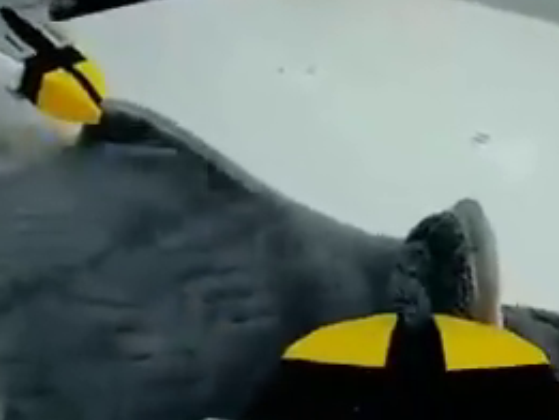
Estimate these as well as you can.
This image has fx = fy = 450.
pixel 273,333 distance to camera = 17.4 cm
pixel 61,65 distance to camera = 28.1 cm
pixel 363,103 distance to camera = 40.0 cm
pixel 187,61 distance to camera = 50.2 cm
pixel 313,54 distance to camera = 51.5 cm
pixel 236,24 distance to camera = 63.3 cm
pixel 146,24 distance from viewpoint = 64.8 cm
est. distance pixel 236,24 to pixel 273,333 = 56.1 cm
